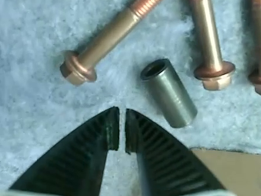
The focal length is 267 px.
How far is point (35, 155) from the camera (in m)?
0.164
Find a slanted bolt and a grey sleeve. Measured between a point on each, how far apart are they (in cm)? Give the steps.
Slanted bolt: pixel (120, 29), depth ≈ 12.6 cm
Grey sleeve: pixel (168, 93), depth ≈ 13.3 cm
Difference in the image plane ≈ 3.8 cm
Depth difference = 13.3 − 12.6 = 0.7 cm
Straight-line distance = √(difference in the image plane² + depth difference²) = √(3.8² + 0.7²) = 3.9 cm
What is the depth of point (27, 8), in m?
0.129
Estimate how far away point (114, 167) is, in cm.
16.9
